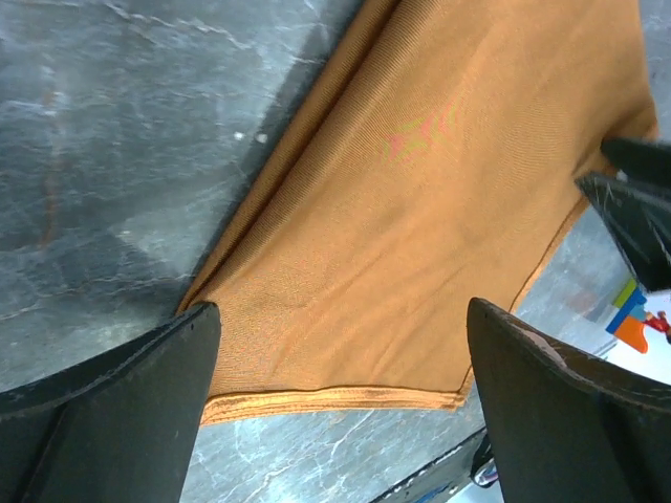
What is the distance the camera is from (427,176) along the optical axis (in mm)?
185

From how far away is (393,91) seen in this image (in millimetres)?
147

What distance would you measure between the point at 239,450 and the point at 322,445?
0.066m

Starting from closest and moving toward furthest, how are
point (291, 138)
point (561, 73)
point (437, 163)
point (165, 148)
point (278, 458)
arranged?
point (165, 148) → point (291, 138) → point (437, 163) → point (561, 73) → point (278, 458)

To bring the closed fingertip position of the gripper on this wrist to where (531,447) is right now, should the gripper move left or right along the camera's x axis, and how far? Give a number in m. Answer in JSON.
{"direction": "right", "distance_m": 0.041}

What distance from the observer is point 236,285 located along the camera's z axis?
0.493 ft

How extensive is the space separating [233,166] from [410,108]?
6.7 cm

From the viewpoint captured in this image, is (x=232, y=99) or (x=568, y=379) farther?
(x=232, y=99)

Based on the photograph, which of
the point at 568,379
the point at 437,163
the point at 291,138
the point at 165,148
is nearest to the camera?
the point at 568,379

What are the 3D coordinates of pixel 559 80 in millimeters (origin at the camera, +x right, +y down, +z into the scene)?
(107, -82, 213)

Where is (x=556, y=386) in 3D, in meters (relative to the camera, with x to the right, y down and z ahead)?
(0.042, 0.025, 0.084)

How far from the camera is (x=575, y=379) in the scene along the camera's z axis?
0.081 meters

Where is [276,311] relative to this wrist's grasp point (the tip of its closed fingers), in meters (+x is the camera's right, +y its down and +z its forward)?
(-0.023, 0.003, 0.019)

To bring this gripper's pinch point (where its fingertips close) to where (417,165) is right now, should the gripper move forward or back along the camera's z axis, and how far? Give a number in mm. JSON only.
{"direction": "forward", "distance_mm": 28}

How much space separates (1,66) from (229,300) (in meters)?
0.088

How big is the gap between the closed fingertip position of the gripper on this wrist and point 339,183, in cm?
4.2

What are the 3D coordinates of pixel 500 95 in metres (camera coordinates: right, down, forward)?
(0.070, -0.066, 0.191)

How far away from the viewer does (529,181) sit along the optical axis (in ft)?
0.799

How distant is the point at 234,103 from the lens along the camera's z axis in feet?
0.398

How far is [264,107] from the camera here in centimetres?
12.7

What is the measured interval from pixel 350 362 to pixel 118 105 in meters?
0.157

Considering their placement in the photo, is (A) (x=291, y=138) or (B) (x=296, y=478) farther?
(B) (x=296, y=478)

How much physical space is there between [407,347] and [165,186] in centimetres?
17.2

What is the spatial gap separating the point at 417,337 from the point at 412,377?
36 mm

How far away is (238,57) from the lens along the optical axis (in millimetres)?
116

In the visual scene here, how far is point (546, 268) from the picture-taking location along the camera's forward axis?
13.32 inches
